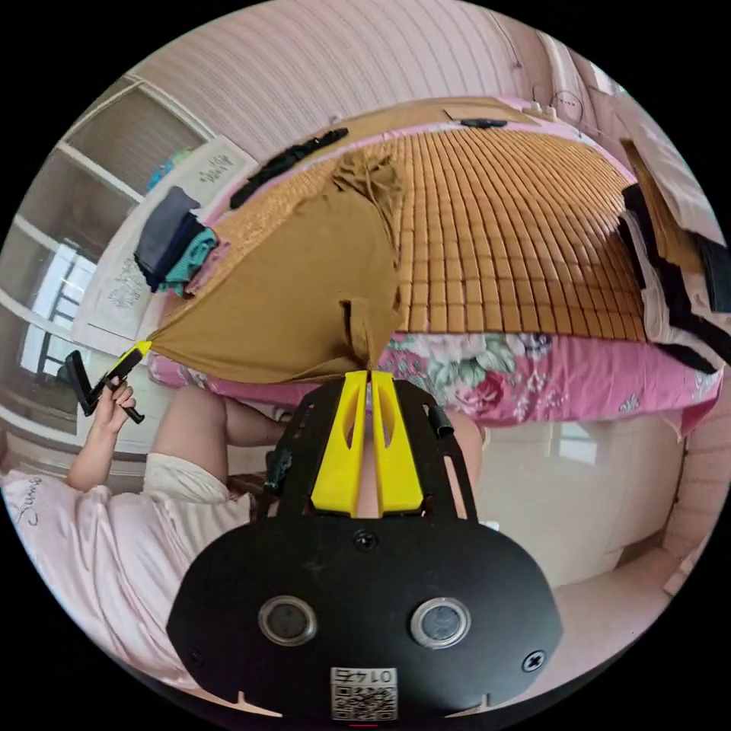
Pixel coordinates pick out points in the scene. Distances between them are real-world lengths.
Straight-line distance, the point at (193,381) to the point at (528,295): 90.7cm.
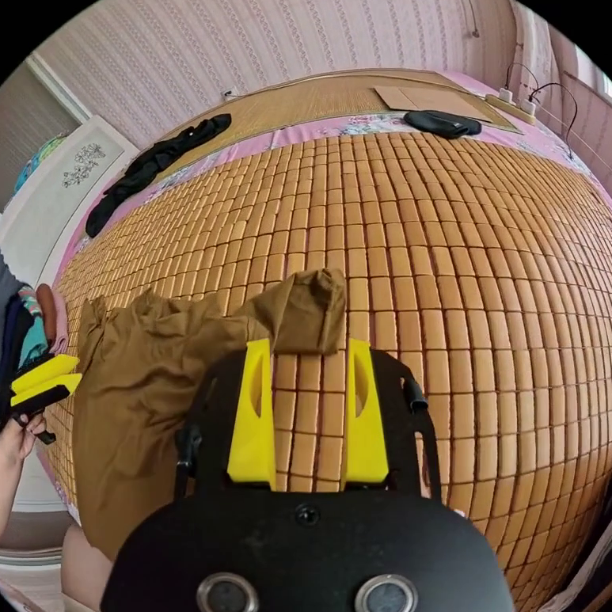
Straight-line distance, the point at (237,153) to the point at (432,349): 67.4cm.
